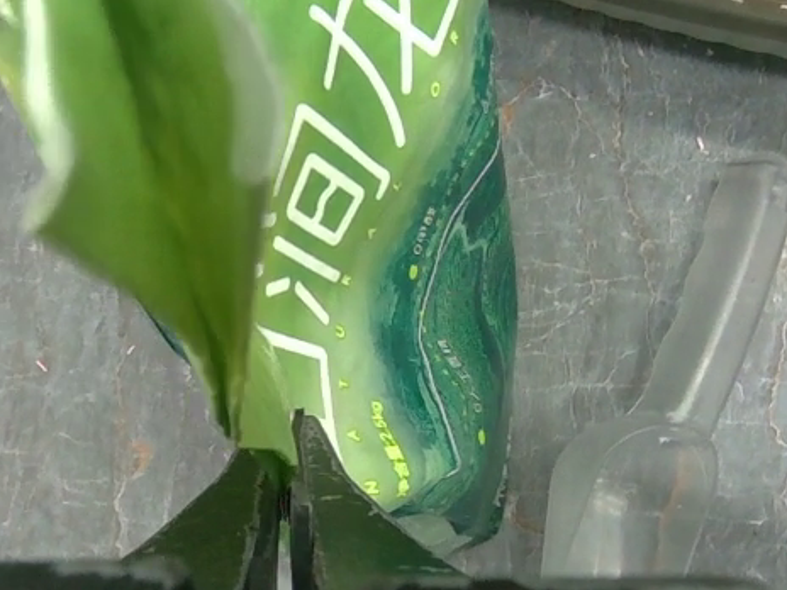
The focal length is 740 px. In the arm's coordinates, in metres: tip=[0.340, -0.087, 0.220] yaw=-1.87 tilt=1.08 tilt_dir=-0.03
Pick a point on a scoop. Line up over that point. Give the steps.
Scoop: at (636, 467)
Where the gripper would land: (361, 433)
Gap right in the image ≈ 0.061 m
Gap up in the image ≈ -0.014 m
Image right, in the arm's axes = (cos(yaw), sin(yaw)) = (cos(-1.87), sin(-1.87)) = (-0.295, -0.956)
Image up, in the arm's axes = (-sin(yaw), cos(yaw)) = (0.956, -0.295)
Move = gap right × image right + gap up × image up = 0.061 × (-0.295, -0.956) + (-0.014) × (0.956, -0.295) = (-0.031, -0.054) m
Goal = tip + move = (0.340, -0.087) + (-0.031, -0.054) = (0.309, -0.141) m
Distance to move = √((-0.031)² + (-0.054)²) = 0.062 m
Lined up already (within 0.02 m)? 0.062 ≥ 0.02, so no
